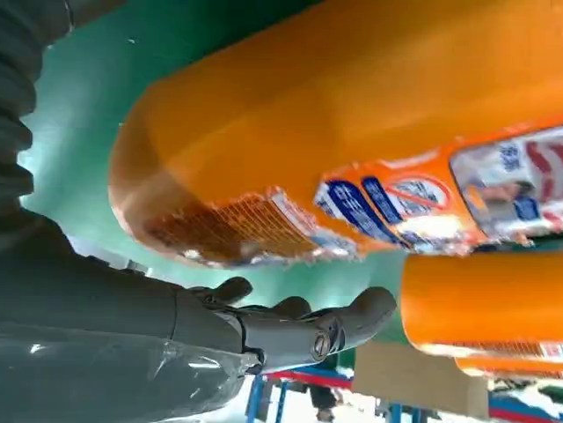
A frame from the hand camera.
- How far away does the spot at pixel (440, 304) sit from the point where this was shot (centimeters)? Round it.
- Its depth is about 23 cm.
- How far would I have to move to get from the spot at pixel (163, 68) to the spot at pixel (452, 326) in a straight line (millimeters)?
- It's about 217 mm.
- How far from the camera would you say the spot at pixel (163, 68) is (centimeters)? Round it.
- That's 16 cm.
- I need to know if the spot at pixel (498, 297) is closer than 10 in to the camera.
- Yes.
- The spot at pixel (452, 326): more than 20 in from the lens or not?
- No.
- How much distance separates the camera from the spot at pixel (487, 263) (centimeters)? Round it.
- That's 23 cm.
